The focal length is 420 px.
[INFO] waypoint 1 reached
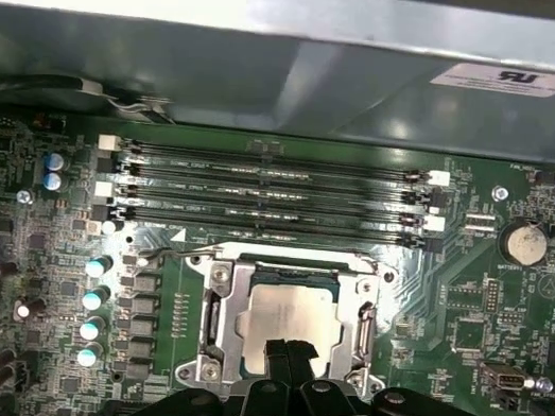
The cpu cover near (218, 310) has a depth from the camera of 0.198 meters.
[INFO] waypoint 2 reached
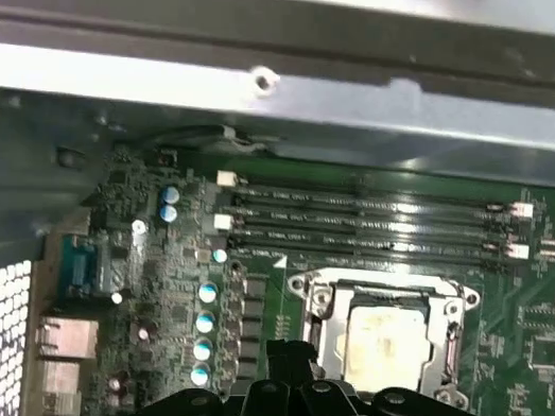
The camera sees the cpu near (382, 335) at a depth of 0.216 meters.
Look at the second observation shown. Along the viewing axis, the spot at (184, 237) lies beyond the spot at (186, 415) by 0.112 meters.
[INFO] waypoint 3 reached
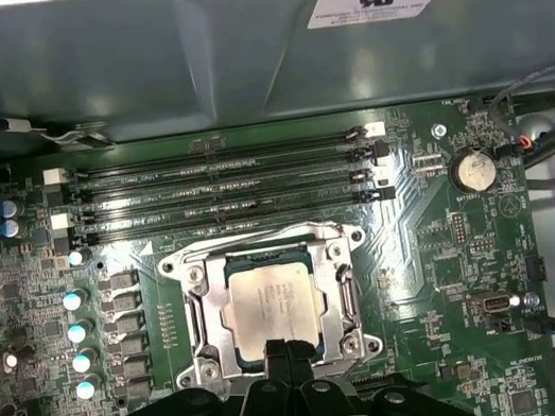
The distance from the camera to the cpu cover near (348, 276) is 0.208 meters.
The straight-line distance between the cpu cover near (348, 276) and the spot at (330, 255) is 0.013 meters.
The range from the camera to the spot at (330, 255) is 0.207 meters.
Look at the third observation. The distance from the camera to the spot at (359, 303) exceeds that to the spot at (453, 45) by 0.072 meters.
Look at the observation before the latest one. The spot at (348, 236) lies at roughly 0.220 meters from the camera.
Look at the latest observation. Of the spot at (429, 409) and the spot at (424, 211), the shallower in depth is the spot at (429, 409).
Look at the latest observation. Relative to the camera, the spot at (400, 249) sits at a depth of 0.217 meters.
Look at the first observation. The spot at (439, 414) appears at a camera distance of 0.102 meters.
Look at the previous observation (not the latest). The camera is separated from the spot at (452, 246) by 0.225 meters.
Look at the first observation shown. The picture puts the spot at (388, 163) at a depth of 0.206 meters.
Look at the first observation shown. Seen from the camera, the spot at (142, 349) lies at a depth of 0.194 meters.
